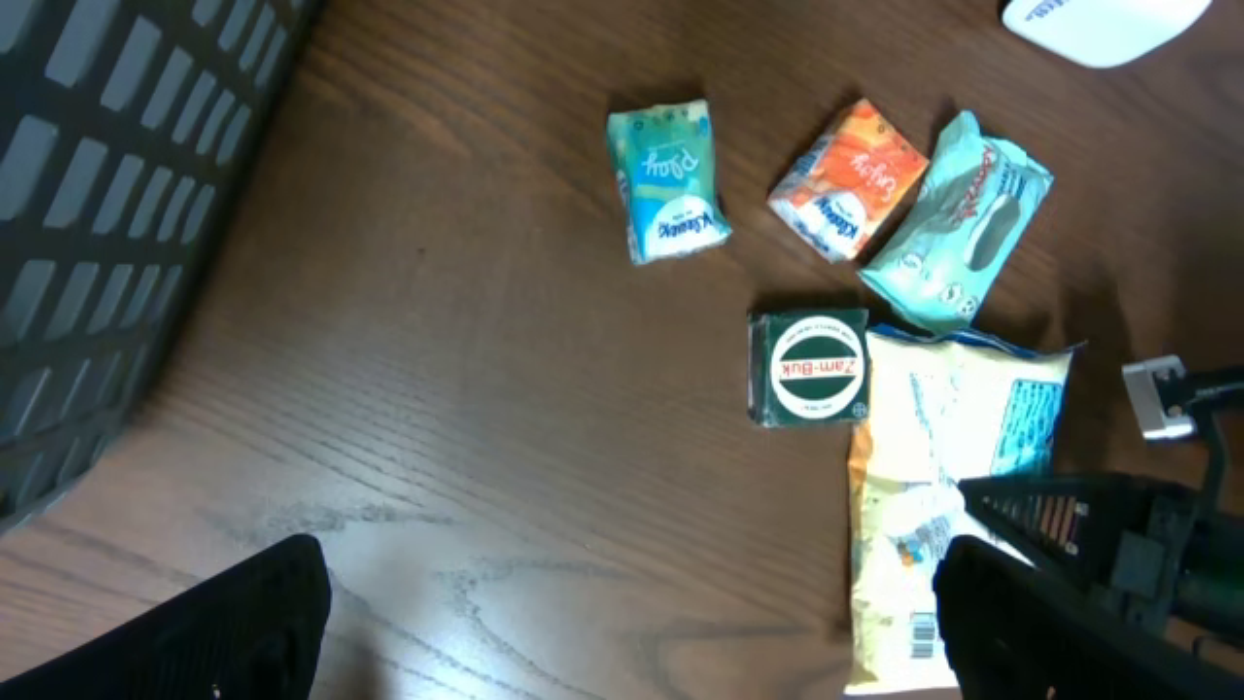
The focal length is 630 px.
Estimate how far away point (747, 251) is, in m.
0.358
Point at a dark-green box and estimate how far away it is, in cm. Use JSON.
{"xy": [809, 347], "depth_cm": 34.0}
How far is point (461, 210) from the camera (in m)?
0.328
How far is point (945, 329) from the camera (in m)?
0.359
